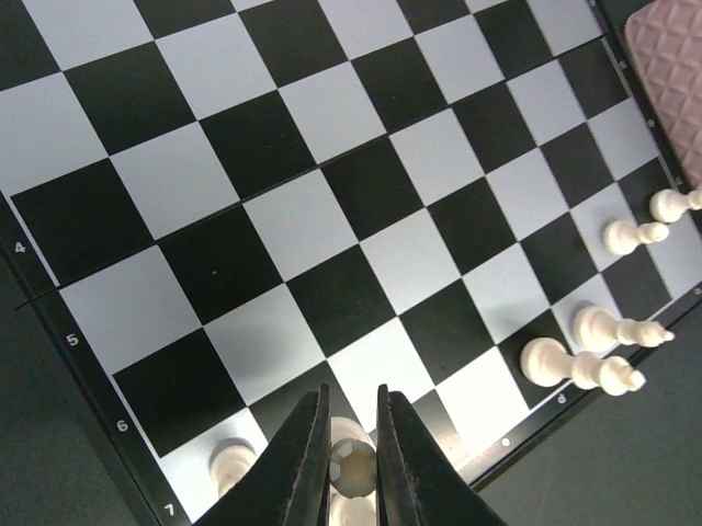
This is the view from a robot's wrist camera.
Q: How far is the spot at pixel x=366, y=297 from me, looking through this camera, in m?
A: 0.161 metres
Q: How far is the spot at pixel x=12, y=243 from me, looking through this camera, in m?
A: 0.132 metres
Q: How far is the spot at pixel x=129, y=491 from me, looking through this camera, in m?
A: 0.137 metres
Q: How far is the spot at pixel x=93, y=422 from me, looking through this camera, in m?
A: 0.135 metres
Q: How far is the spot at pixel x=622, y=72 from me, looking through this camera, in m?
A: 0.205 metres
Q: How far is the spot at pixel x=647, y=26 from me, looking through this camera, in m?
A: 0.218 metres
